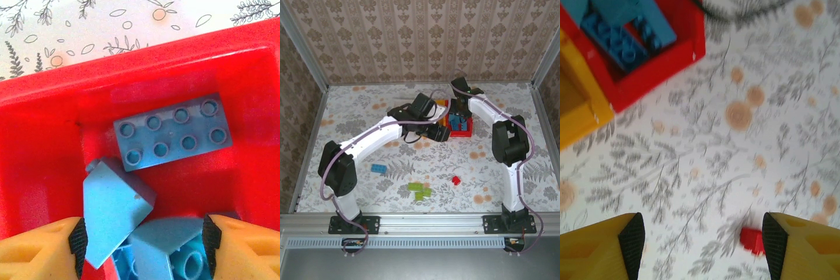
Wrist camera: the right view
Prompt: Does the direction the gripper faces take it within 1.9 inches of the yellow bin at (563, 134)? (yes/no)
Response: No

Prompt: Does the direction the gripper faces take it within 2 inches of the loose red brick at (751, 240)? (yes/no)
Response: No

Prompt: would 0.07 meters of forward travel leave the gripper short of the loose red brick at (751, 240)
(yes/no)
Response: Yes

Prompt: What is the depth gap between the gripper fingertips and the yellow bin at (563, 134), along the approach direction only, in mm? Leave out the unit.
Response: 102

